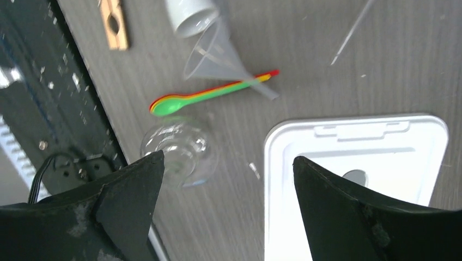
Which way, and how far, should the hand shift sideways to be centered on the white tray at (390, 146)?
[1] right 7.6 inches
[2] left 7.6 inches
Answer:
[1]
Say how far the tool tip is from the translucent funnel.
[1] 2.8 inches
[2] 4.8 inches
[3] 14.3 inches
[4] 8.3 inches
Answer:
[2]
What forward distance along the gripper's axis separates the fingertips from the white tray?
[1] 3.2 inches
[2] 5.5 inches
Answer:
[1]
